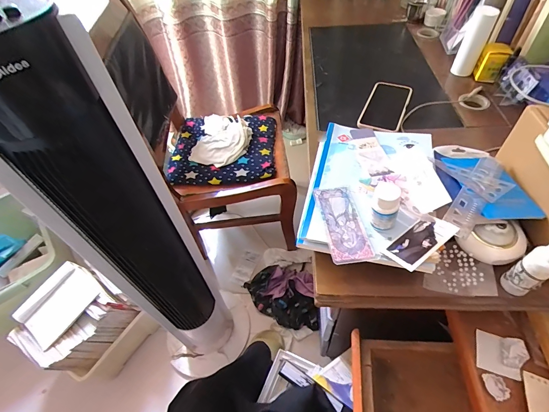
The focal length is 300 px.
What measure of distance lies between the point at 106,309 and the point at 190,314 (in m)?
0.269

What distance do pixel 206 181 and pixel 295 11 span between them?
843 millimetres

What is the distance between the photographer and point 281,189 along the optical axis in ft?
3.419

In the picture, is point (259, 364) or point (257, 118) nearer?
point (259, 364)

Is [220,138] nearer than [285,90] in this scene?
Yes

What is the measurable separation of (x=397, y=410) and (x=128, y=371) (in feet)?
3.082

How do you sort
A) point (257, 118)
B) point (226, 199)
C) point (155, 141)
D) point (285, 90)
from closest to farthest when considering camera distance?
1. point (155, 141)
2. point (226, 199)
3. point (257, 118)
4. point (285, 90)

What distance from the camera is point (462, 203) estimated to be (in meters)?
0.410

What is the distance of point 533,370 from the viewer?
18.50 inches

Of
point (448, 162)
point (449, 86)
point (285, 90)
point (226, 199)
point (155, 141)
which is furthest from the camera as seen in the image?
point (285, 90)

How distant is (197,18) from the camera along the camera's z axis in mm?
1479

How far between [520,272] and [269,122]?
39.38 inches

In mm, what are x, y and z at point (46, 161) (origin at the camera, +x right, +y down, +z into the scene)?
(-326, -64, 433)

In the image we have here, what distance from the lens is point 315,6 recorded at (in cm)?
127.7

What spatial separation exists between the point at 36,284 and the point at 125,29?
86.3cm

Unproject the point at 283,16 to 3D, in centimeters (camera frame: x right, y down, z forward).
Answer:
(4.4, -87.7, 140.3)

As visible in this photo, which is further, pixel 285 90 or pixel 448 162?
pixel 285 90

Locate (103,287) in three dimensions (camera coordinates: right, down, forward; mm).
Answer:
(-589, 279, 1043)

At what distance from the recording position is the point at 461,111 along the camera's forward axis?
25.55 inches

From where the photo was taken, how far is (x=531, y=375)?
45.7cm

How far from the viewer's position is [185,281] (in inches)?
33.37

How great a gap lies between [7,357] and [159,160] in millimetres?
883

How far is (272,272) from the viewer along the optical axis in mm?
1165
